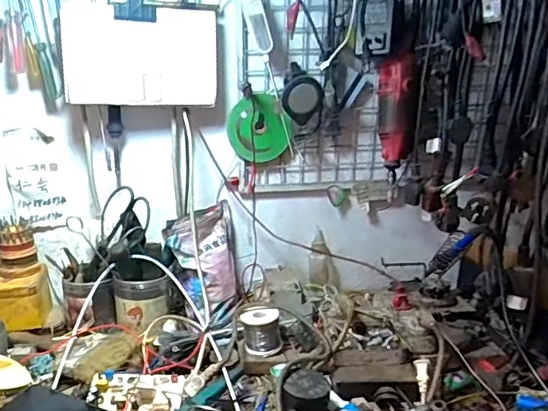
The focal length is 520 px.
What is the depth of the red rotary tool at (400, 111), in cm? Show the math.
Edges: (396, 54), (395, 173)
Physical span across the line of sight ~ 18.8 cm
Span in the image = sqrt((396 - 395)**2 + (173 - 54)**2) = 119 px
Depth = focal length * physical span / span in the image = 520 * 18.8 / 119 = 82.2 cm
